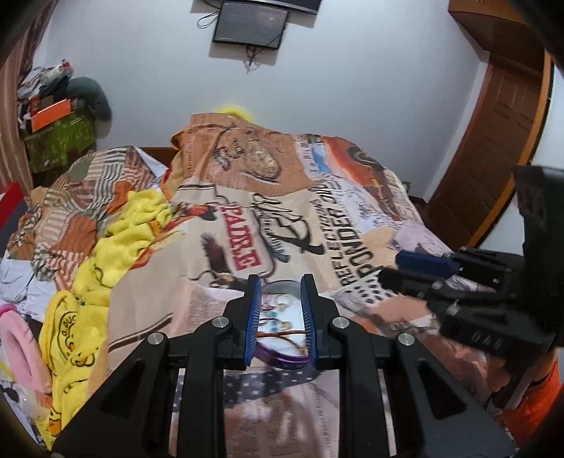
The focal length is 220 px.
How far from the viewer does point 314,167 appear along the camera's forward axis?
2.401ft

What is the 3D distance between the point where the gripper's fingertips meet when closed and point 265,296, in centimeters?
12.2

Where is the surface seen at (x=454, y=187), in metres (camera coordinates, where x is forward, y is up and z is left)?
(1.603, 0.386, -1.686)

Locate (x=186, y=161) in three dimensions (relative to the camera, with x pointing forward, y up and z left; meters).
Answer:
(0.496, 0.167, 0.245)

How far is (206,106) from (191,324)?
4.488 ft

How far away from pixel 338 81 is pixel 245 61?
0.624 metres

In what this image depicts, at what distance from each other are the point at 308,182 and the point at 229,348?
596 mm

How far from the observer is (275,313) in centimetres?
22.7

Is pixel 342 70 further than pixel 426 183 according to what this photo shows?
No

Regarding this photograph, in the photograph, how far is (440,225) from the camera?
1.787 meters

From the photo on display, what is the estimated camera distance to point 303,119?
1.360 metres

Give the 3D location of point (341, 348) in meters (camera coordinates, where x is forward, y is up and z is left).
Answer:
(0.069, -0.045, -0.022)

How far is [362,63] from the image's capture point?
3.573ft

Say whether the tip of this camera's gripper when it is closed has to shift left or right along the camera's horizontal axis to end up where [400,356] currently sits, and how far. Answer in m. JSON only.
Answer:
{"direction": "right", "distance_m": 0.041}

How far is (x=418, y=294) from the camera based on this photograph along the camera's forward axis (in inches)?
4.58

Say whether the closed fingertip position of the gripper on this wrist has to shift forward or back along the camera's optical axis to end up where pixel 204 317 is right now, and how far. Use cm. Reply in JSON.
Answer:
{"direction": "forward", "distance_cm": 8.7}

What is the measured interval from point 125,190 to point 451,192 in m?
2.482

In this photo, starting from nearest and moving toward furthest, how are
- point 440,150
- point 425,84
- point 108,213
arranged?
point 108,213
point 425,84
point 440,150

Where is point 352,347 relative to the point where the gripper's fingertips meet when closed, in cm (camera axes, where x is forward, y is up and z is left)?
(-6.6, -0.7, -2.4)

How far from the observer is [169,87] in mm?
1020

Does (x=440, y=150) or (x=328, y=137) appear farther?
(x=440, y=150)

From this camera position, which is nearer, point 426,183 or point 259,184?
point 259,184

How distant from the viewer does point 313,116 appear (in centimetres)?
134.9

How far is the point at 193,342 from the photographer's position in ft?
0.217

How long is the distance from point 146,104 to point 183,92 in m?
0.273

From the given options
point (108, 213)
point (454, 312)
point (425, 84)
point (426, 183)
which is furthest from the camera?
point (426, 183)

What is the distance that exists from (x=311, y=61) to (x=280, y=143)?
2.725 ft
